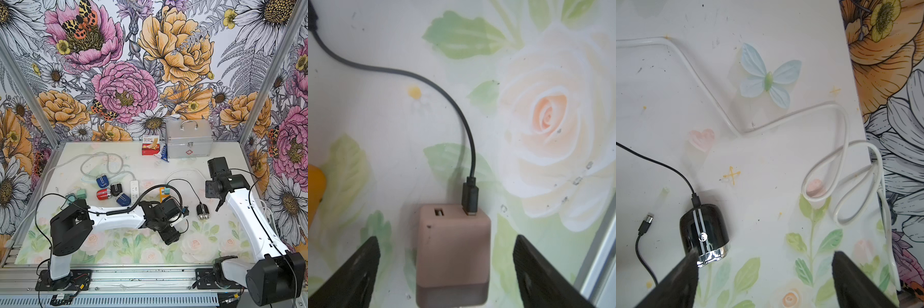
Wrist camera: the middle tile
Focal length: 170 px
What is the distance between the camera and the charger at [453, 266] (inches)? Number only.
3
